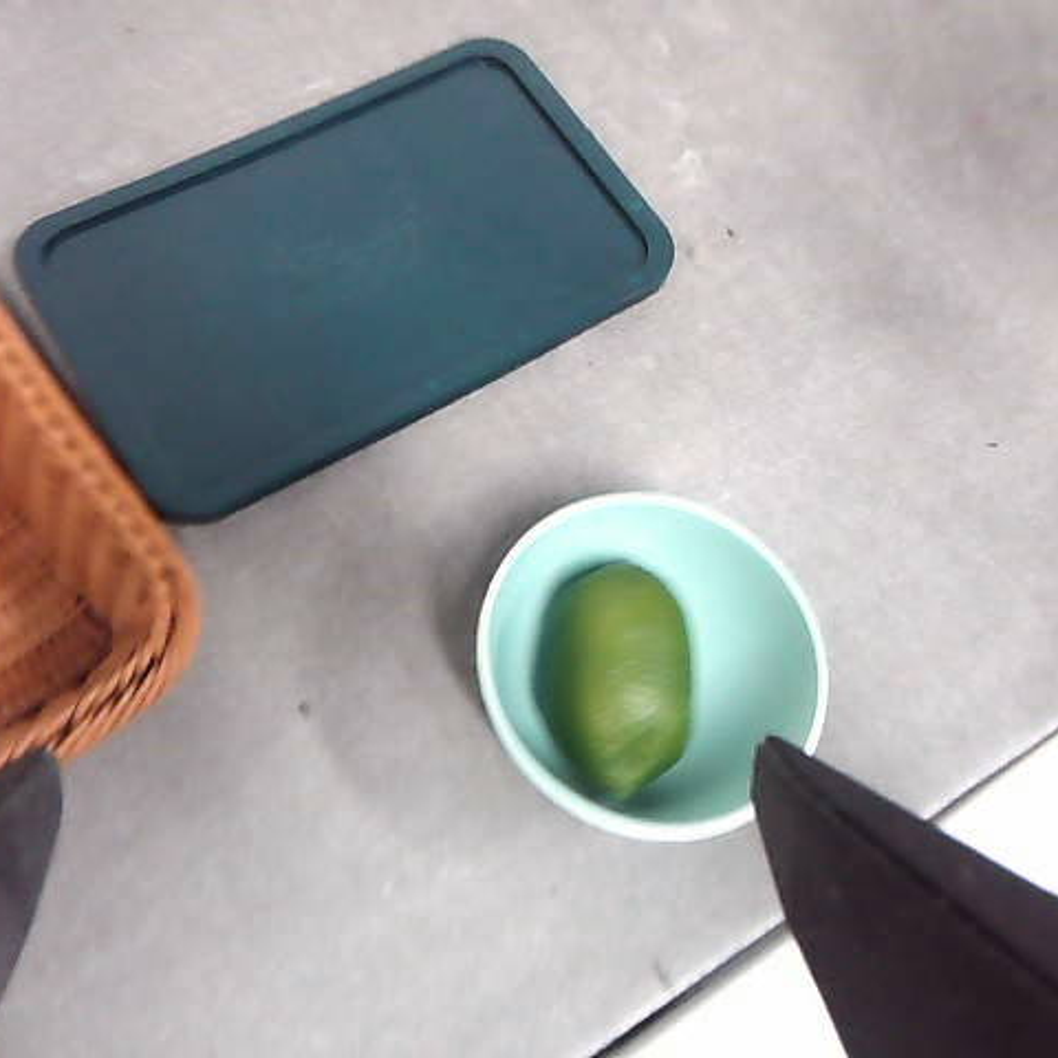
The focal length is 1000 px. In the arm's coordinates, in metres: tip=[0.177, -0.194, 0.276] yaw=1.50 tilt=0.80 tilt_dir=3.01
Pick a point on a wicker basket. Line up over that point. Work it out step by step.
Wicker basket: pixel (111, 594)
Where the gripper would land: (374, 921)
Offset right in the picture ≈ -0.095 m
Offset up in the picture ≈ 0.107 m
Picture right, in the arm's axes = (cos(yaw), sin(yaw)) = (cos(1.50), sin(1.50)) = (0.071, 0.997)
Picture up, in the arm's axes = (-sin(yaw), cos(yaw)) = (-0.997, 0.071)
Move = offset right × picture right + offset up × picture up = -0.095 × (0.071, 0.997) + 0.107 × (-0.997, 0.071) = (-0.113, -0.087) m
Goal = tip + move = (0.177, -0.194) + (-0.113, -0.087) = (0.064, -0.281) m
Distance to move = √((-0.113)² + (-0.087)²) = 0.143 m
Lined up before moving (within 0.02 m)? 0.143 ≥ 0.02, so no
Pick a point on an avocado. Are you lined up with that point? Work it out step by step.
Avocado: pixel (618, 673)
Where the gripper would land: (374, 921)
Offset right in the picture ≈ 0.083 m
Offset up in the picture ≈ 0.075 m
Picture right, in the arm's axes = (cos(yaw), sin(yaw)) = (cos(1.50), sin(1.50)) = (0.071, 0.997)
Picture up, in the arm's axes = (-sin(yaw), cos(yaw)) = (-0.997, 0.071)
Move = offset right × picture right + offset up × picture up = 0.083 × (0.071, 0.997) + 0.075 × (-0.997, 0.071) = (-0.069, 0.088) m
Goal = tip + move = (0.177, -0.194) + (-0.069, 0.088) = (0.108, -0.106) m
Distance to move = √((-0.069)² + 0.088²) = 0.112 m
Lined up (within 0.02 m)? 0.112 ≥ 0.02, so no
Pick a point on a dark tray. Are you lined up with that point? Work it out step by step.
Dark tray: pixel (351, 263)
Where the gripper would land: (374, 921)
Offset right in the picture ≈ -0.012 m
Offset up in the picture ≈ 0.273 m
Picture right, in the arm's axes = (cos(yaw), sin(yaw)) = (cos(1.50), sin(1.50)) = (0.071, 0.997)
Picture up, in the arm's axes = (-sin(yaw), cos(yaw)) = (-0.997, 0.071)
Move = offset right × picture right + offset up × picture up = -0.012 × (0.071, 0.997) + 0.273 × (-0.997, 0.071) = (-0.273, 0.007) m
Goal = tip + move = (0.177, -0.194) + (-0.273, 0.007) = (-0.096, -0.187) m
Distance to move = √((-0.273)² + 0.007²) = 0.273 m
Lined up (within 0.02 m)? 0.273 ≥ 0.02, so no
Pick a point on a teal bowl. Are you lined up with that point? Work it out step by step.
Teal bowl: pixel (772, 640)
Where the gripper would land: (374, 921)
Offset right in the picture ≈ 0.141 m
Offset up in the picture ≈ 0.090 m
Picture right, in the arm's axes = (cos(yaw), sin(yaw)) = (cos(1.50), sin(1.50)) = (0.071, 0.997)
Picture up, in the arm's axes = (-sin(yaw), cos(yaw)) = (-0.997, 0.071)
Move = offset right × picture right + offset up × picture up = 0.141 × (0.071, 0.997) + 0.090 × (-0.997, 0.071) = (-0.080, 0.147) m
Goal = tip + move = (0.177, -0.194) + (-0.080, 0.147) = (0.097, -0.047) m
Distance to move = √((-0.080)² + 0.147²) = 0.167 m
Lined up (within 0.02 m)? 0.167 ≥ 0.02, so no
